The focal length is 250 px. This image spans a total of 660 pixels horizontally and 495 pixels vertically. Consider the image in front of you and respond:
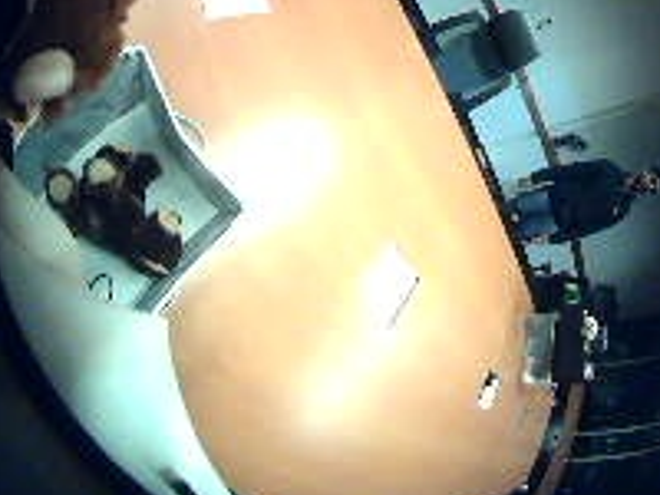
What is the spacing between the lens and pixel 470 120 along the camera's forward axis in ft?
6.999

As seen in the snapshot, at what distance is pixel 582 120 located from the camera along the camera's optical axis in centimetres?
132.4

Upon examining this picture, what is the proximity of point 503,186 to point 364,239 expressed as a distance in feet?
9.300

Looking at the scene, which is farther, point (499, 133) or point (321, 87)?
point (499, 133)

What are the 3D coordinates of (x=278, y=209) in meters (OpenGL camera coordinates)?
(-0.097, 0.066, -0.490)

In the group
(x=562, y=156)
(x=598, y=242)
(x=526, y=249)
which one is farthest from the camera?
(x=526, y=249)

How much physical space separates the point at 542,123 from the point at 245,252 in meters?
2.754

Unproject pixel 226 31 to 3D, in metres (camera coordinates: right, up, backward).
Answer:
(-0.252, 0.384, -0.379)

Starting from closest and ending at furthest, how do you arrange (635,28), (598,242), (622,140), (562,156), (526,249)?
(635,28), (622,140), (562,156), (598,242), (526,249)

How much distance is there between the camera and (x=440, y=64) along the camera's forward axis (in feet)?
2.925

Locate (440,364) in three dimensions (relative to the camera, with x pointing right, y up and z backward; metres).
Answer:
(0.305, -0.395, -0.758)

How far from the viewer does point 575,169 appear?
112.3 cm

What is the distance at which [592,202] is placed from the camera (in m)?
1.089

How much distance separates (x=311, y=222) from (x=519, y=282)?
1.266 meters

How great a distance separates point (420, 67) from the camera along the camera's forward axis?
0.715 m

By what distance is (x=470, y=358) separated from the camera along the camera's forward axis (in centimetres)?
85.8

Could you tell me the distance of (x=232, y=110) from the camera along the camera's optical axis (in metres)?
0.421

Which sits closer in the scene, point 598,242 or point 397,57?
point 397,57

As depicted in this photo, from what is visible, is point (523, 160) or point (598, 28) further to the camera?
point (523, 160)

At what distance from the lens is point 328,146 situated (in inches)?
21.13

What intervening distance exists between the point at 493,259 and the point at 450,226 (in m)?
0.388

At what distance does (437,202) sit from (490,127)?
2217mm

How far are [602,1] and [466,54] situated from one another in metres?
1.784
